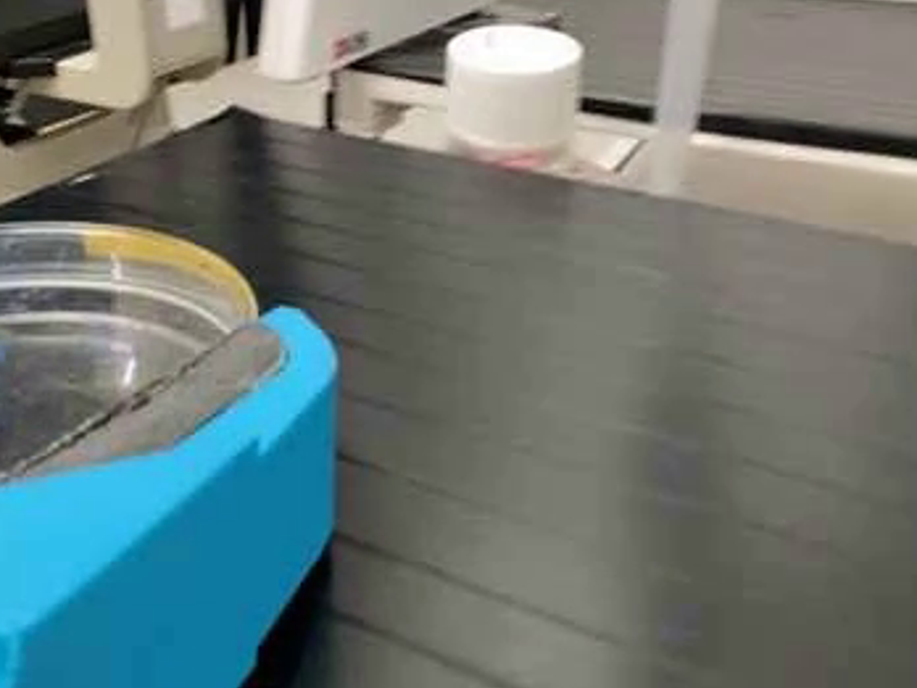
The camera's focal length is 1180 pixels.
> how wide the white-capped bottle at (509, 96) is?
I'd say 4.2cm.
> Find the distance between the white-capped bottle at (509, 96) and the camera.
The depth is 35.7cm.
